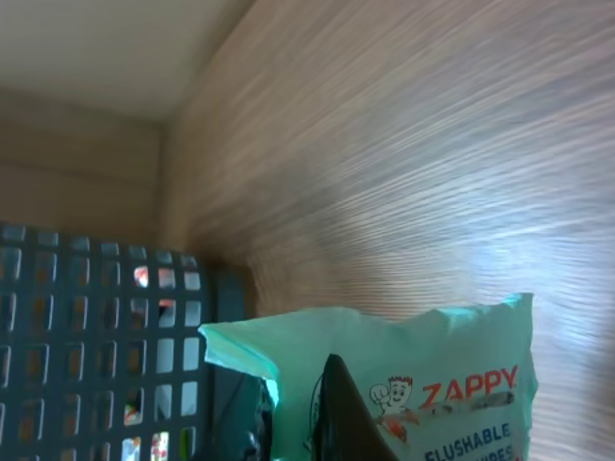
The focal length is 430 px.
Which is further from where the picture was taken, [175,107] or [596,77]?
[175,107]

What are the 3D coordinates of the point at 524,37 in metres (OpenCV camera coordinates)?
(0.094, -0.084, 0.188)

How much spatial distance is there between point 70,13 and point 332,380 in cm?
56.4

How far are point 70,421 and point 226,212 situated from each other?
0.807 ft

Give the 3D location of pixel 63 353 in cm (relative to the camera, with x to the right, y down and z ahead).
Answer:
(-17.3, 8.7, 30.1)

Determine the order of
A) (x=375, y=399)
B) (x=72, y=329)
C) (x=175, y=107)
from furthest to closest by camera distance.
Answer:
(x=175, y=107) → (x=72, y=329) → (x=375, y=399)

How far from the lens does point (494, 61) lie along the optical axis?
0.658ft

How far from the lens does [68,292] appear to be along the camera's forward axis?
0.311 m

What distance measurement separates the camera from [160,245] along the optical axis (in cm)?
71.1

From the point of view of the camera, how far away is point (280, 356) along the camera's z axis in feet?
0.290

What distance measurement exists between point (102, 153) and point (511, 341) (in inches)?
28.74

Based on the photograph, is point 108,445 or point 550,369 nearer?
point 550,369

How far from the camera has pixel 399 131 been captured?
25.1cm

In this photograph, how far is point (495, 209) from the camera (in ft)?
0.635

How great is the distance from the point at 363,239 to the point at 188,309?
0.578 ft

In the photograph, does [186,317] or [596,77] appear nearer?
[596,77]

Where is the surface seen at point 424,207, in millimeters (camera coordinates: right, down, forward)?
(62, -12, 230)

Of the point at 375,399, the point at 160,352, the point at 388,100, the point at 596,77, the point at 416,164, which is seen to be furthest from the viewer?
the point at 160,352

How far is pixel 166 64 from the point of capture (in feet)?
1.937

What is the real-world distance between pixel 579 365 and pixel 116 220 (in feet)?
2.286

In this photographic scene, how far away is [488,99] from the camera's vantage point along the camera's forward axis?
201 millimetres

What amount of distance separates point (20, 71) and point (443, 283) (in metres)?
0.659

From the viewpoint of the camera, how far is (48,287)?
11.97 inches
